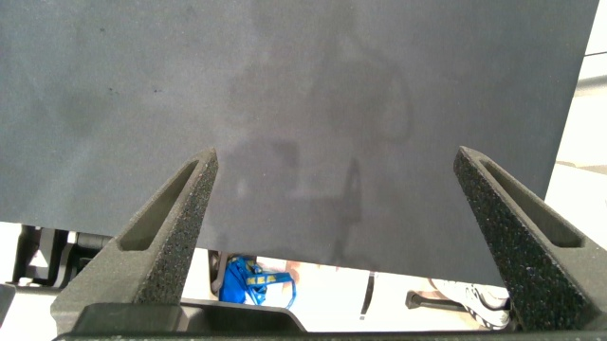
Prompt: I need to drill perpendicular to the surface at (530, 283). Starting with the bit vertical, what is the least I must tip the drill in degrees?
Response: 78

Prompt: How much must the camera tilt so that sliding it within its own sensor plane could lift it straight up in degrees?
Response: 79

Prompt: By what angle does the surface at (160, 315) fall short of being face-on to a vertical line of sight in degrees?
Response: 66

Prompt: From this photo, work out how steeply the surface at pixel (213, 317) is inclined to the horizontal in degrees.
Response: 35

